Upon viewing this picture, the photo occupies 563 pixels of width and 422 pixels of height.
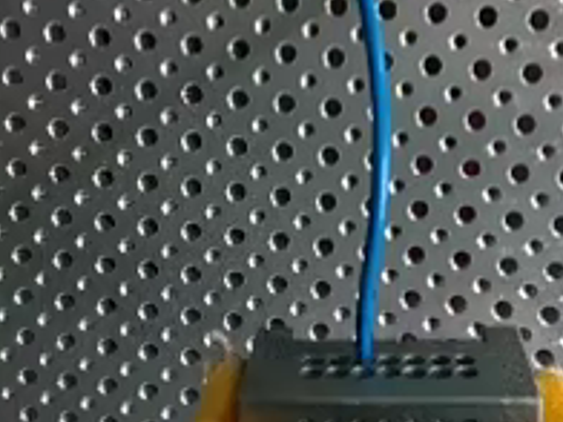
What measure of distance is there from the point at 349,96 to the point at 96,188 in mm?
121

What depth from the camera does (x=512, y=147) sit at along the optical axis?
34.8 centimetres

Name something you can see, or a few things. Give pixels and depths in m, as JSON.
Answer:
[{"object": "grey connector", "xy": [389, 388], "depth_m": 0.127}]

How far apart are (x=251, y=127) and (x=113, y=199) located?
0.072 meters

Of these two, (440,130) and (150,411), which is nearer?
(440,130)

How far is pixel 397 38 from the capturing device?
1.148 ft

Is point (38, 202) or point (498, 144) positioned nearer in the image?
point (498, 144)

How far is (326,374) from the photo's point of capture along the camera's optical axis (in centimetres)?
13.2

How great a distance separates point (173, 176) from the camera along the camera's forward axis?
0.386 m

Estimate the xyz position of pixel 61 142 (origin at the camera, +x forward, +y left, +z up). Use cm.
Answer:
(39.5, 9.5, 3.0)

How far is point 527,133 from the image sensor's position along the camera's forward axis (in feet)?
1.135

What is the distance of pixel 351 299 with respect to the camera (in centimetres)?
37.9

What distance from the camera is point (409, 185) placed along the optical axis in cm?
36.2

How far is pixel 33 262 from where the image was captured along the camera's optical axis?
0.413 metres

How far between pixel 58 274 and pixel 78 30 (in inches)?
4.34

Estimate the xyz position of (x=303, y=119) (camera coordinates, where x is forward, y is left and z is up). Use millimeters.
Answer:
(367, -9, 38)

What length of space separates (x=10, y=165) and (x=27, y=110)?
0.088 feet

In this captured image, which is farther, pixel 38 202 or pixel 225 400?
pixel 38 202
